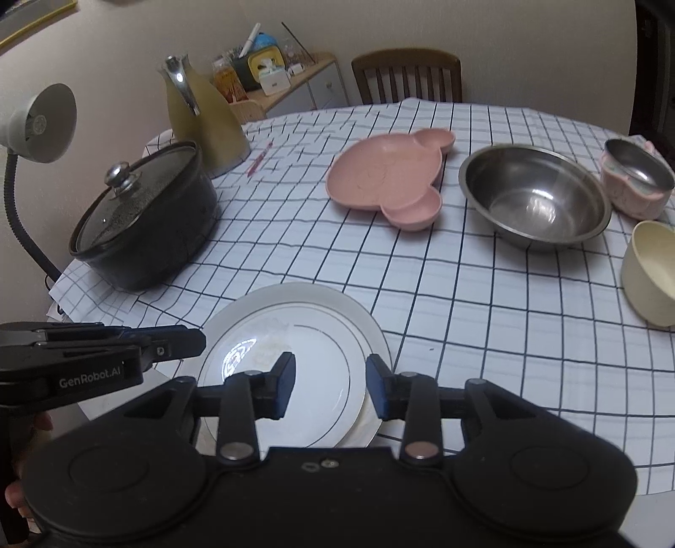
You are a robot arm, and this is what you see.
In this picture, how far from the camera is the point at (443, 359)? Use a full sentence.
In this image, the depth of the point at (443, 359) is roughly 25.3 cm.
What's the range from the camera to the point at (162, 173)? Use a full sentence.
From the lens, the point at (162, 173) is about 39.2 cm away.
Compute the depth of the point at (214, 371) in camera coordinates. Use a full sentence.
Looking through the camera, the point at (214, 371) is about 28.8 cm away.
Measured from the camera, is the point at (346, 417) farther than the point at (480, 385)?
Yep.
